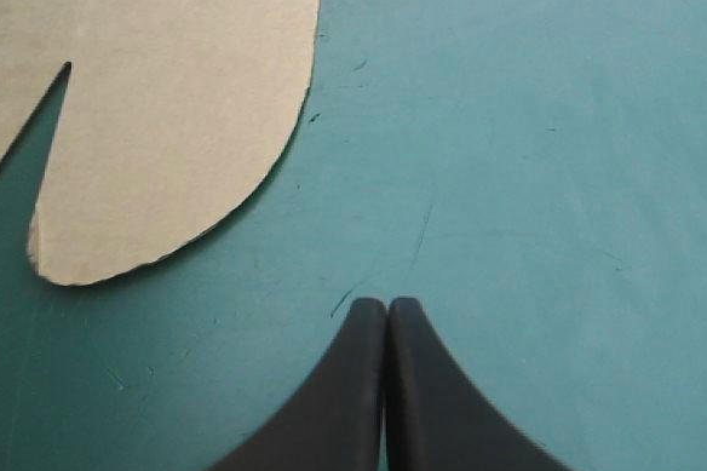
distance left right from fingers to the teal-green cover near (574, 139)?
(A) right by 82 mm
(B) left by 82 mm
(A) right by 82 mm
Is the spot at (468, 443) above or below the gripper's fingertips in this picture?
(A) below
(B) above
(A) below
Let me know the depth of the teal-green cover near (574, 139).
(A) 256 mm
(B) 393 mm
(A) 256 mm
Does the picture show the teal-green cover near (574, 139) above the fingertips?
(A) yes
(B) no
(A) yes
